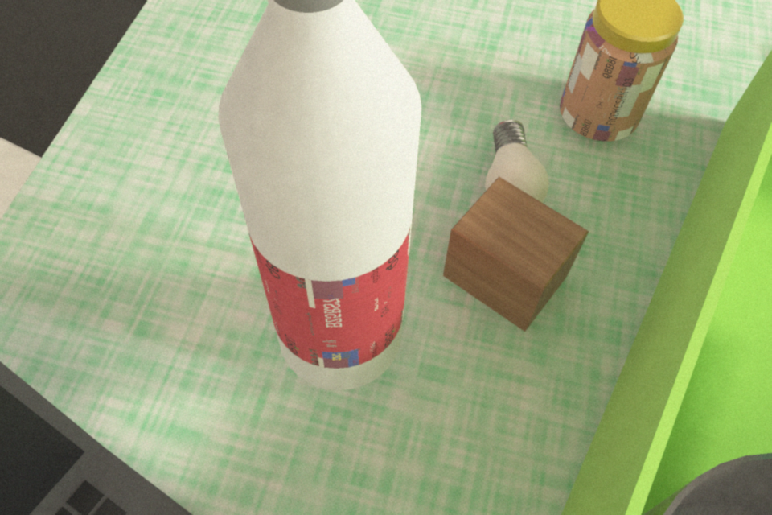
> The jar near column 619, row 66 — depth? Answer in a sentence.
The distance from the camera to the jar near column 619, row 66 is 52.3cm.
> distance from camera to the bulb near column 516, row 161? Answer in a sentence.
Judging by eye, the bulb near column 516, row 161 is 52.7cm from the camera.
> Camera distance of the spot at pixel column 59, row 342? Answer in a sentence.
The camera sees the spot at pixel column 59, row 342 at a depth of 49.6cm.
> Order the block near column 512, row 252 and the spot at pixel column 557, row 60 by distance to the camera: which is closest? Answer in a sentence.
Depth-wise, of the block near column 512, row 252 and the spot at pixel column 557, row 60, the nearer is the block near column 512, row 252.
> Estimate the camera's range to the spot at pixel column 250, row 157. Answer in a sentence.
From where the picture was taken, the spot at pixel column 250, row 157 is about 28.4cm away.
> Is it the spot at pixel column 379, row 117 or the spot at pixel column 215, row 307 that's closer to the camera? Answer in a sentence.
Between the spot at pixel column 379, row 117 and the spot at pixel column 215, row 307, the one closer to the camera is the spot at pixel column 379, row 117.
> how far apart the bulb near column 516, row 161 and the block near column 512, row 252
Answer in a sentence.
The bulb near column 516, row 161 and the block near column 512, row 252 are 9.4cm apart.
